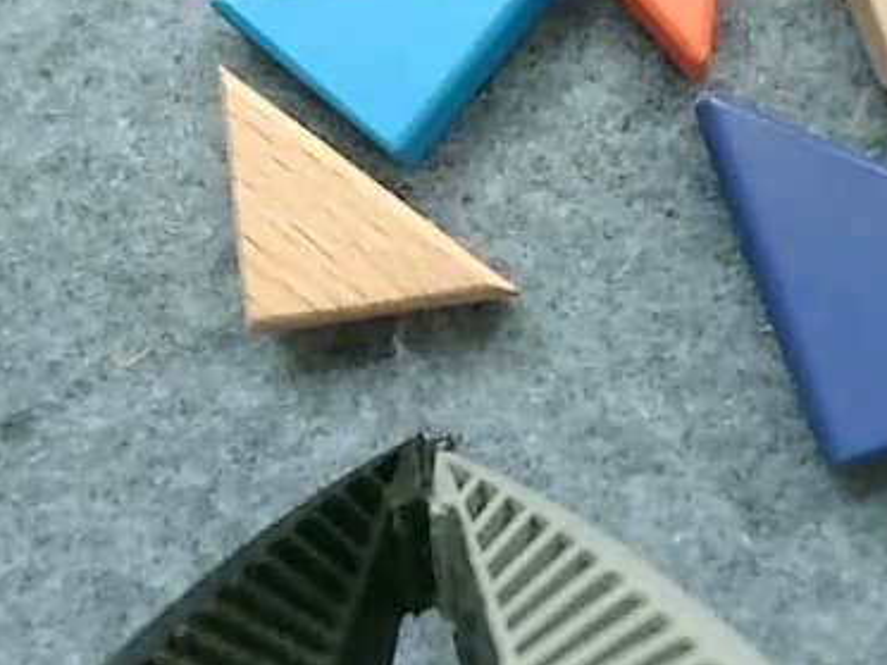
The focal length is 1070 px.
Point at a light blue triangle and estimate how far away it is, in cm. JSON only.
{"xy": [397, 48], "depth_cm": 13.5}
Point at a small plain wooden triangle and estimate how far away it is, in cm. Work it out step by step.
Pixel: (337, 251)
Endpoints: (258, 327), (370, 178)
Apparent size = √((370 − 258)² + (327 − 178)²) = 186 px
Real size ≈ 2.3 cm
Distance = focal length × real size ÷ apparent size = 1070 × 2.3 ÷ 186 = 13.2 cm
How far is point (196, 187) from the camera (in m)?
0.148
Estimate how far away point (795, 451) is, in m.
0.132
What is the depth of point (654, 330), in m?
0.136
